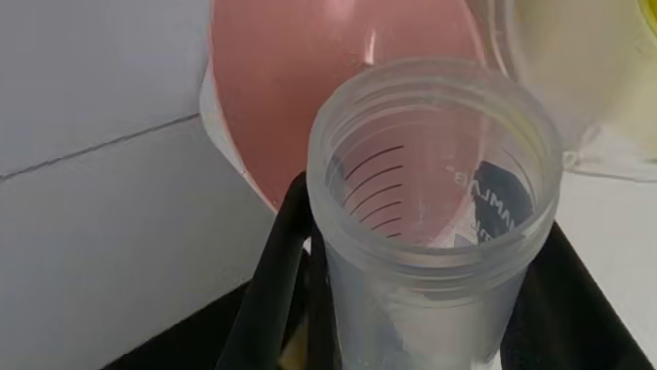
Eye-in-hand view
> How far are point 266,43 and point 138,101 from each other?
A: 5.3 in B: 9.0 in
A
> Checking: how far is point 55,169 from my camera right now?
A: 22.6 in B: 15.3 in
B
> Estimate the distance from the camera to point 582,71.
A: 10.0 in B: 21.1 in C: 94.8 in D: 44.8 in
A
> Now find how far point 207,137 is from point 168,22.
A: 8.5 in B: 20.0 in C: 13.0 in D: 5.6 in
D
> Is point 168,22 or is point 253,72 the farther one from the camera?
A: point 168,22 B: point 253,72
A
